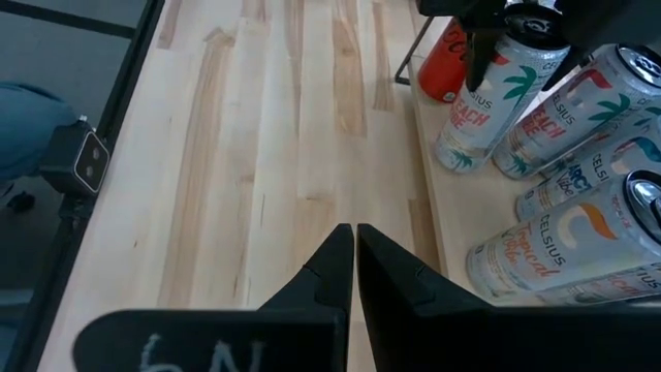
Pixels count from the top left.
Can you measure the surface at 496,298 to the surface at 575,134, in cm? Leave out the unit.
17.0
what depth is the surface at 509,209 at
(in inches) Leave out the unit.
14.5
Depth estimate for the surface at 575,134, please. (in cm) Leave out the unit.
31.2
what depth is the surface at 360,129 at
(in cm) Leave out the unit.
42.7
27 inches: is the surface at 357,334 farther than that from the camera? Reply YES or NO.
NO
